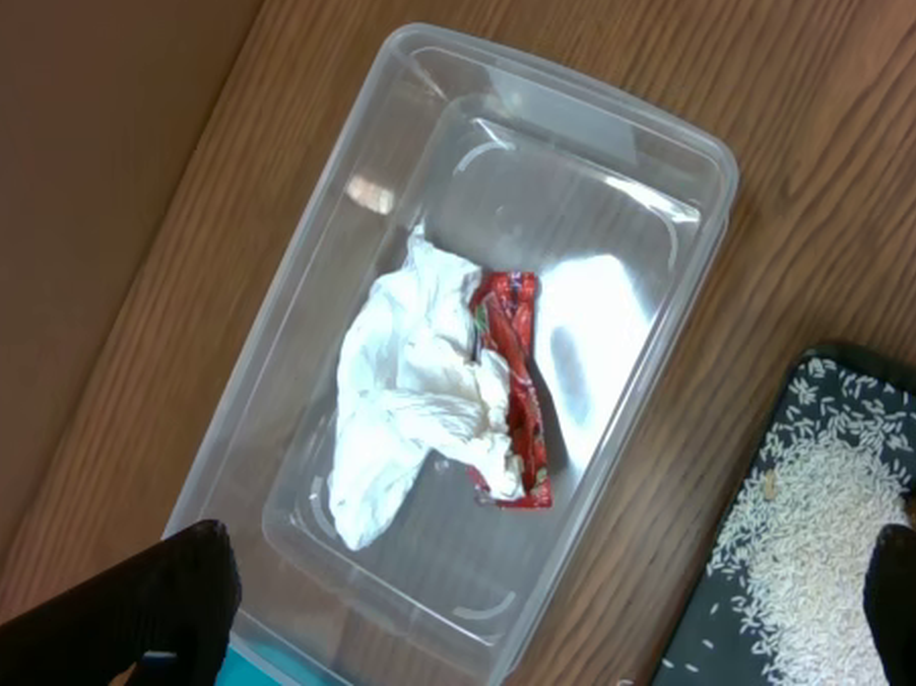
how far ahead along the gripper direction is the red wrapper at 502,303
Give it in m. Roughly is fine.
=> approximately 0.29 m
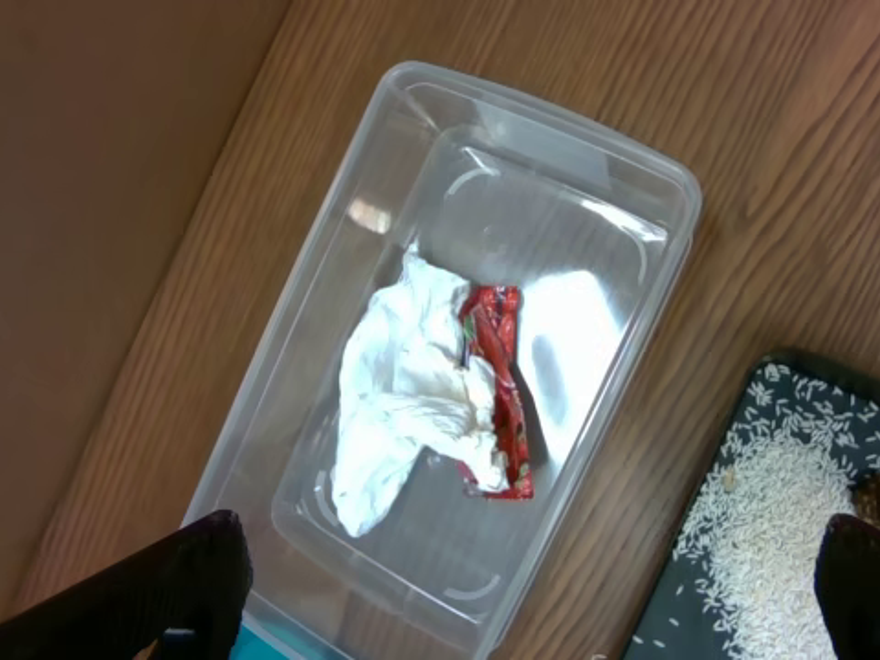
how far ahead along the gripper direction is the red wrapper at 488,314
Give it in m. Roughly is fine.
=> approximately 0.29 m
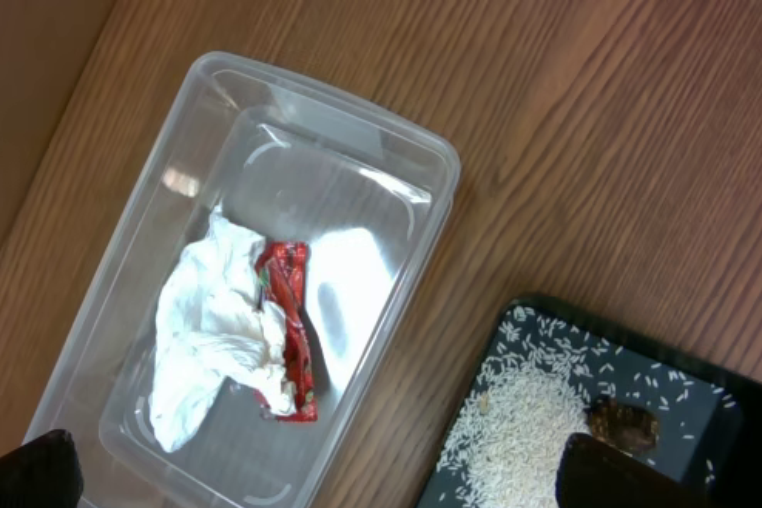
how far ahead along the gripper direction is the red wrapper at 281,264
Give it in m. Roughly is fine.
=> approximately 0.29 m
